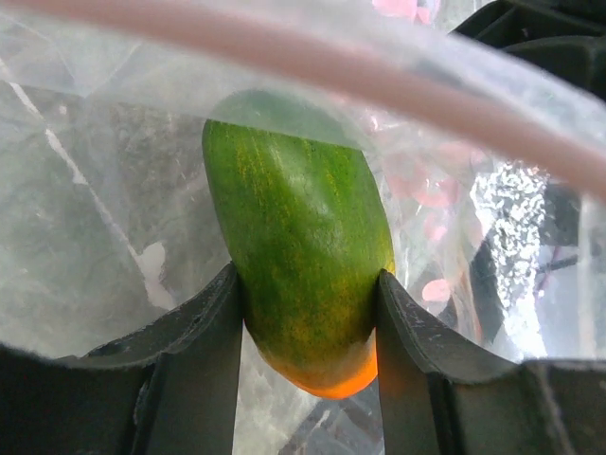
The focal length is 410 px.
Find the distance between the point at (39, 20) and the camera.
Roughly 0.151m.

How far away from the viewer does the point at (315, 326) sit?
0.124m or so.

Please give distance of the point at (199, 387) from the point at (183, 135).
0.129m

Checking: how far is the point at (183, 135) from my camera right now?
Around 0.185m.

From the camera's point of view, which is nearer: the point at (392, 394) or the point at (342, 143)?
The point at (392, 394) is closer.

